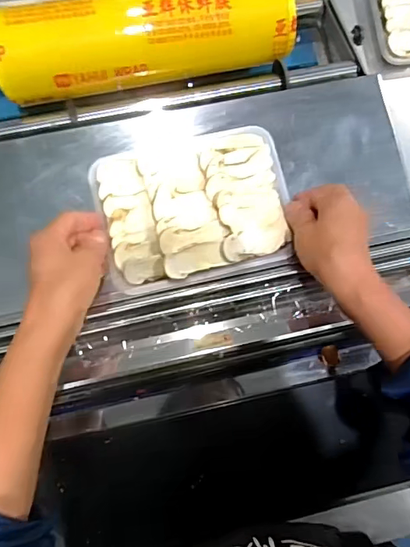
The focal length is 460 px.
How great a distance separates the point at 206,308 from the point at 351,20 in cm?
46.8

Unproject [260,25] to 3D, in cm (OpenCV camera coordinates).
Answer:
(5.9, -25.9, 49.2)

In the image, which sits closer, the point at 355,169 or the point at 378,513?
the point at 355,169

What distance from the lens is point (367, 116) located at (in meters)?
0.490

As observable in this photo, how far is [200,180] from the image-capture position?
43.9 cm

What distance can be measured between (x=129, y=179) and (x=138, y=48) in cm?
15.0

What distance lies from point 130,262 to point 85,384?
0.127m

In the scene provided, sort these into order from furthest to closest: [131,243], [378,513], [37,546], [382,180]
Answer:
[378,513] → [382,180] → [131,243] → [37,546]

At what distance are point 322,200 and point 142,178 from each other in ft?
0.548

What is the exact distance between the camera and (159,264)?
0.436 metres

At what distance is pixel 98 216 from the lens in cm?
43.8

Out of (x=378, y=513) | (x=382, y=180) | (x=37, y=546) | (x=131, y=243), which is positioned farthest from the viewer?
(x=378, y=513)

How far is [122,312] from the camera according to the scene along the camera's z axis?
0.438 m

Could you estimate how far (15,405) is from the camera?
0.328 metres

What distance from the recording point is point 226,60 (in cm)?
50.9

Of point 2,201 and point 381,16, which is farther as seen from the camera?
point 381,16

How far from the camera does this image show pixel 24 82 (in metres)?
0.487

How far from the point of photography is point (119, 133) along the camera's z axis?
0.480 meters

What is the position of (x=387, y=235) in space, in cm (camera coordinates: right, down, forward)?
(18.7, -3.9, 46.9)

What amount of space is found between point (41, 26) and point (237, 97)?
0.207 meters

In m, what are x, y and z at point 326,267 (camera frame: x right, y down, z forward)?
(0.100, -0.005, 0.375)

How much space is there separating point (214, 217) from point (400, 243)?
19.2 centimetres

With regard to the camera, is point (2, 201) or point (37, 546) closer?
point (37, 546)
